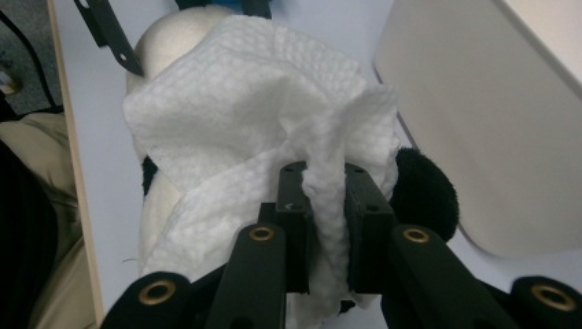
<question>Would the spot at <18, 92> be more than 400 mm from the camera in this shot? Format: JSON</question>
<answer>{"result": true}</answer>
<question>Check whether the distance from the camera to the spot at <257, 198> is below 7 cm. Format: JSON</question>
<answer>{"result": false}</answer>
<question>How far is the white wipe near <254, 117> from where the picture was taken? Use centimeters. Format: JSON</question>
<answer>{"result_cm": 11}</answer>
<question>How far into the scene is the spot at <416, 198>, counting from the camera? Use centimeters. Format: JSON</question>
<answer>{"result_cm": 12}</answer>
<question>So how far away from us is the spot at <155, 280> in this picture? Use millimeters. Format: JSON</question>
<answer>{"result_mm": 59}</answer>
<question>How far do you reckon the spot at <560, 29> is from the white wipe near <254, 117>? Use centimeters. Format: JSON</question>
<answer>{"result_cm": 17}</answer>
